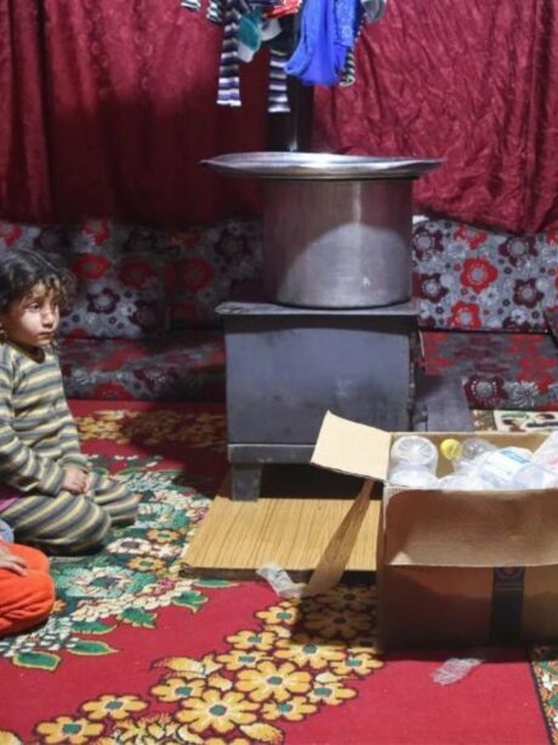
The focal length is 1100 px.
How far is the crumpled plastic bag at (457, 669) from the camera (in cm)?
201.8
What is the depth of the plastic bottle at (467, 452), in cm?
231.4
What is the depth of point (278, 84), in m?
3.418
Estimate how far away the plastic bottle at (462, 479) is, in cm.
210.5
